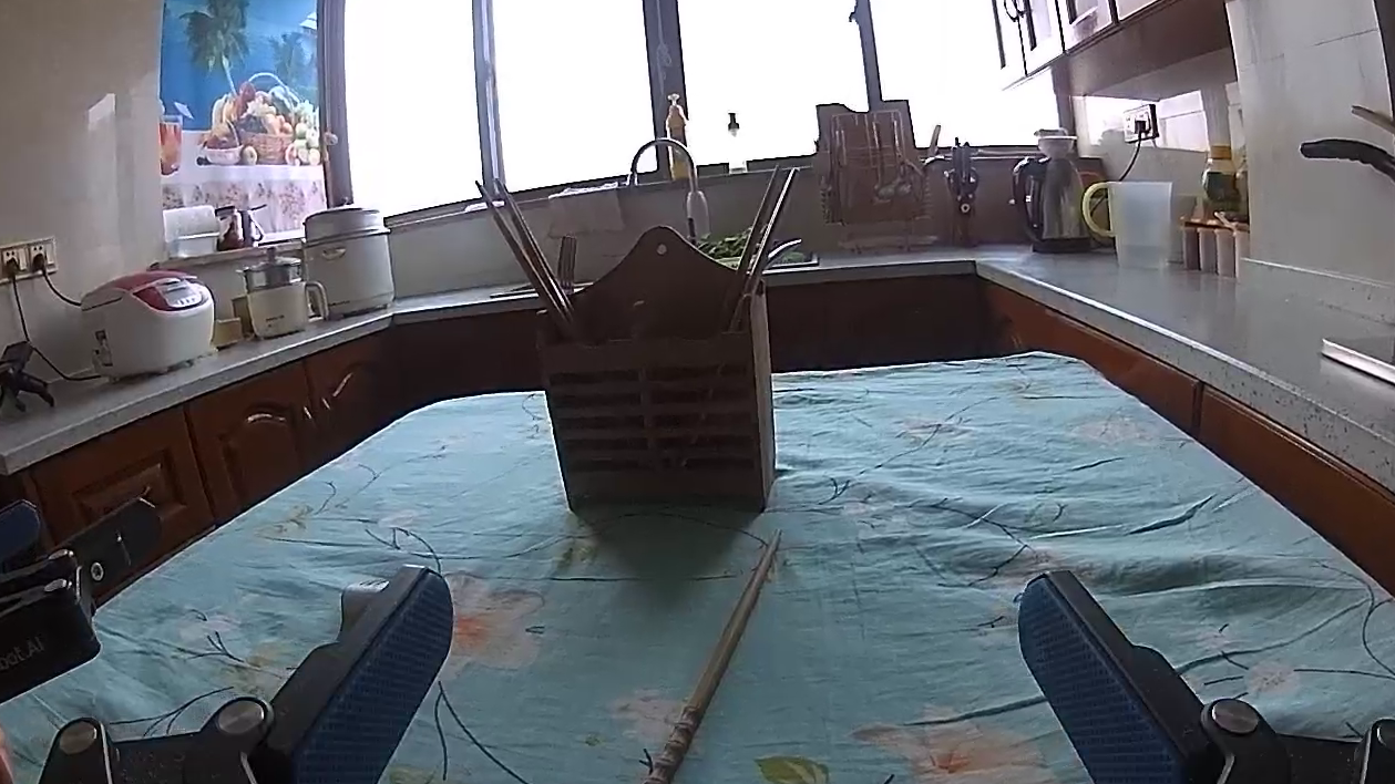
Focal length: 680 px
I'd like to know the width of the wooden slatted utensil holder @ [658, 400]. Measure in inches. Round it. Around 6 inches
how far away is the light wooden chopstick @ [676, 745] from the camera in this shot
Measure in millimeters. Around 211 millimeters
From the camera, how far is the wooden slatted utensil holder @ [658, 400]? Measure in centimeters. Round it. Around 41 centimeters
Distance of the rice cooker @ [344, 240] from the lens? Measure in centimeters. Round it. Around 152 centimeters
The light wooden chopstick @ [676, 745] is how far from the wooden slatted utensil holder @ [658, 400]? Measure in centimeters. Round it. Around 23 centimeters
